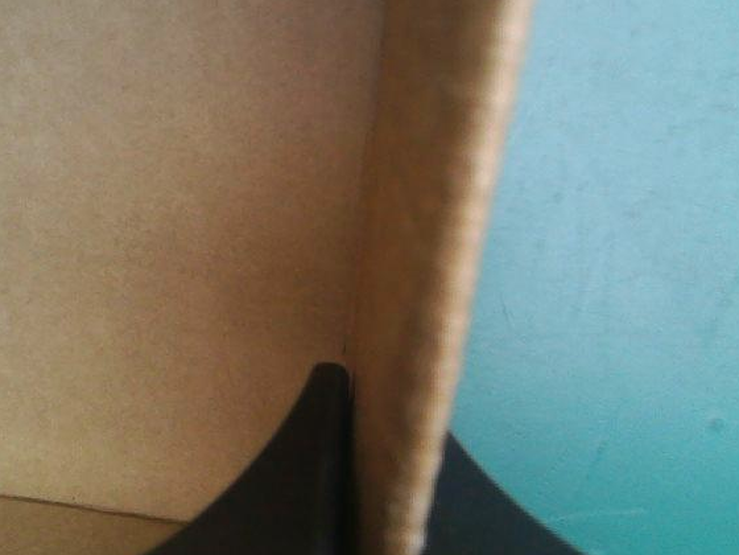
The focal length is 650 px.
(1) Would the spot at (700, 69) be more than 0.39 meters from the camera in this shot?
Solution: No.
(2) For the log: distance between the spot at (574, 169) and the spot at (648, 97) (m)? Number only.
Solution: 0.029
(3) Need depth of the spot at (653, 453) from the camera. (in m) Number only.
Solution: 0.213
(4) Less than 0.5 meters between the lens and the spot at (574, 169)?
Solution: Yes.
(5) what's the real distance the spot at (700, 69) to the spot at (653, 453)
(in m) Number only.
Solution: 0.118
